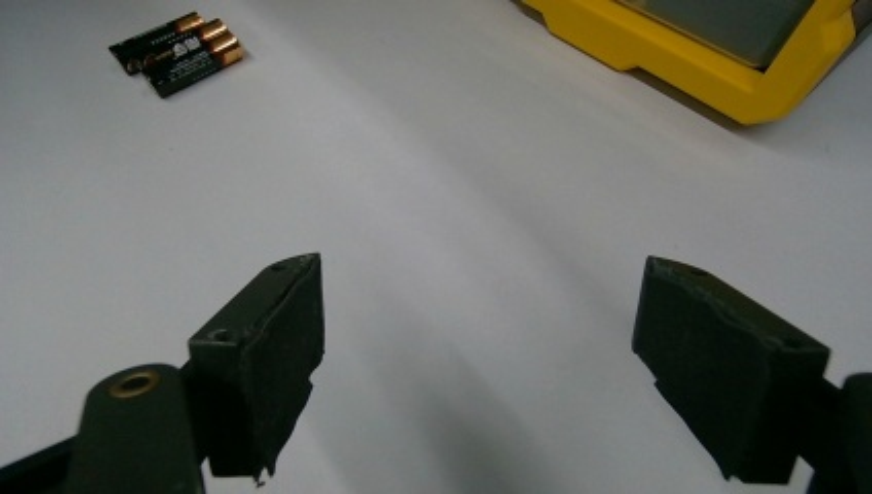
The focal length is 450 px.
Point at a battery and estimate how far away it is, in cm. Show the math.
Pixel: (173, 75)
Edge pixels: (152, 84), (240, 43)
Size in pixels = √((240 - 152)² + (84 - 43)²) = 97 px
True size ≈ 4.9 cm
Depth = focal length × true size / size in pixels = 450 × 4.9 / 97 = 22.7 cm
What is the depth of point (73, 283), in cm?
17.0
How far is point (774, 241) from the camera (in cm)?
17.6
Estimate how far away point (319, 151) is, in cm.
20.8
